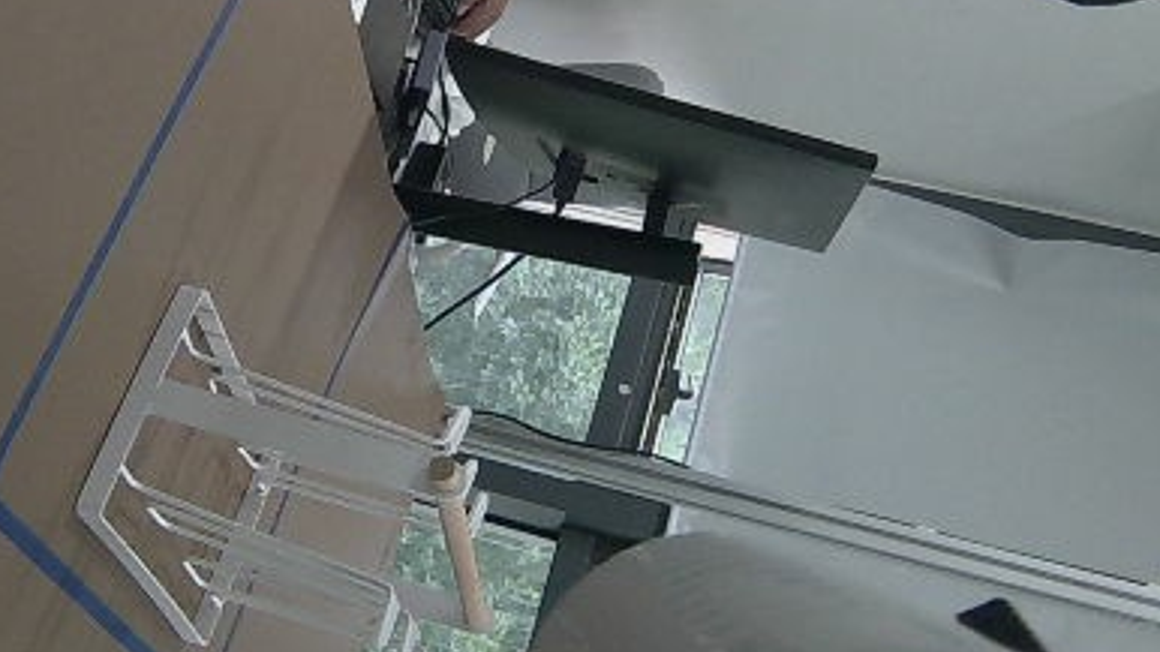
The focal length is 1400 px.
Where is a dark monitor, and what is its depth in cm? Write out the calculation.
Pixel: (755, 178)
Edge pixels: (470, 101), (849, 207)
Apparent size = √((849 - 470)² + (207 - 101)²) = 394 px
True size ≈ 31.2 cm
Distance from the camera = focal length · true size / apparent size = 1400 · 31.2 / 394 = 110.9 cm
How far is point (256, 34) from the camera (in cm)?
76.3
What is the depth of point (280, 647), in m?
1.068
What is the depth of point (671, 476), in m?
1.366
